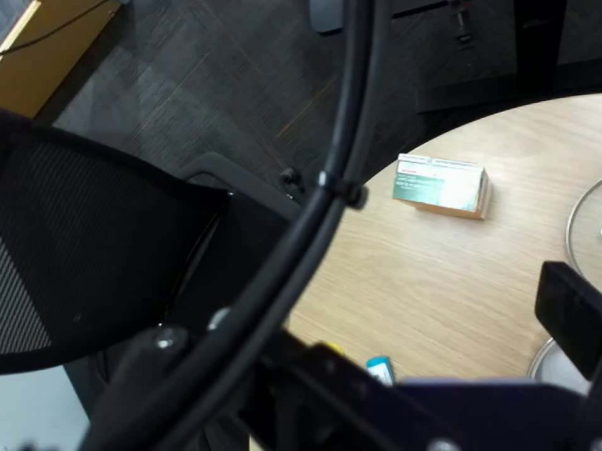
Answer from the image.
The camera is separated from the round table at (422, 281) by 59.3 cm.
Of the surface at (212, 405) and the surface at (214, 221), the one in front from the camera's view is the surface at (212, 405).
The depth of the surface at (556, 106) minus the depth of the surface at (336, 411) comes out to 45.3 cm.
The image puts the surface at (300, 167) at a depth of 147.2 cm.
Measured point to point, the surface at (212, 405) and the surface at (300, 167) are 139.9 cm apart.
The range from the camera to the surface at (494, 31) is 127.5 cm.
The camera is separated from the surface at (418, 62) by 135.0 cm.
